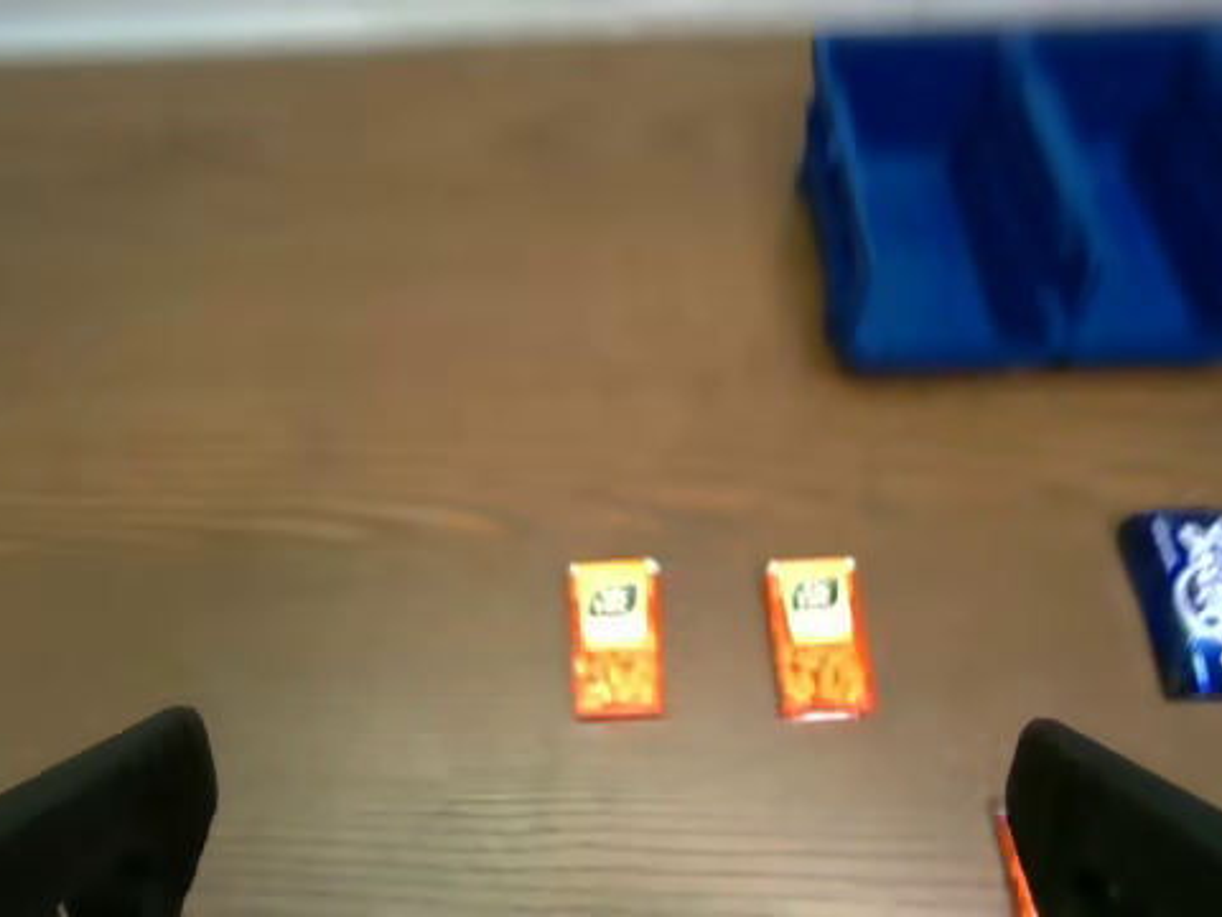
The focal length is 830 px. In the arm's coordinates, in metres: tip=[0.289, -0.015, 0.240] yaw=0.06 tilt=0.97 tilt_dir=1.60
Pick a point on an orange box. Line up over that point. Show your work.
Orange box: at (614, 589)
Where the gripper would land: (596, 870)
Error right in the picture ≈ 0.003 m
Error up in the picture ≈ 0.106 m
Picture right, in the arm's axes = (cos(yaw), sin(yaw)) = (cos(0.06), sin(0.06)) = (0.998, 0.060)
Picture up, in the arm's axes = (-sin(yaw), cos(yaw)) = (-0.060, 0.998)
Move = error right * picture right + error up * picture up = 0.003 * (0.998, 0.060) + 0.106 * (-0.060, 0.998) = (-0.003, 0.106) m
Goal = tip + move = (0.289, -0.015) + (-0.003, 0.106) = (0.286, 0.091) m
Distance to move = sqrt((-0.003)^2 + 0.106^2) = 0.106 m
Already lined up (within 0.02 m)? 0.106 >= 0.02, so no
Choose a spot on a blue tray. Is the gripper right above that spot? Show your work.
Blue tray: at (1032, 154)
Where the gripper would land: (596, 870)
Error right in the picture ≈ 0.188 m
Error up in the picture ≈ 0.299 m
Picture right, in the arm's axes = (cos(yaw), sin(yaw)) = (cos(0.06), sin(0.06)) = (0.998, 0.060)
Picture up, in the arm's axes = (-sin(yaw), cos(yaw)) = (-0.060, 0.998)
Move = error right * picture right + error up * picture up = 0.188 * (0.998, 0.060) + 0.299 * (-0.060, 0.998) = (0.170, 0.310) m
Goal = tip + move = (0.289, -0.015) + (0.170, 0.310) = (0.459, 0.295) m
Distance to move = sqrt(0.170^2 + 0.310^2) = 0.354 m
Lined up (within 0.02 m)? 0.354 >= 0.02, so no
